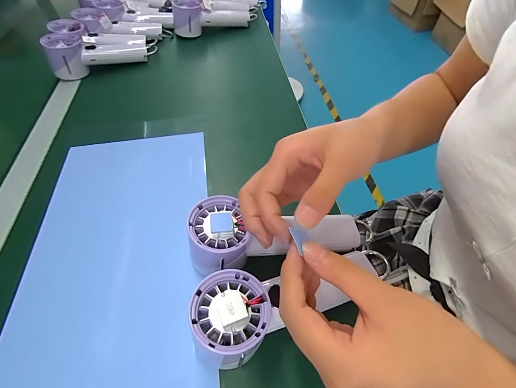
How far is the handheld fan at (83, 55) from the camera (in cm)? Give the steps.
Edges: (40, 44), (157, 50)
Real size ≈ 23.0 cm
Apparent size = √((157 - 40)² + (50 - 44)²) = 117 px
Focal length ≈ 280 px
Depth = focal length · real size / apparent size = 280 · 23.0 / 117 = 55.0 cm
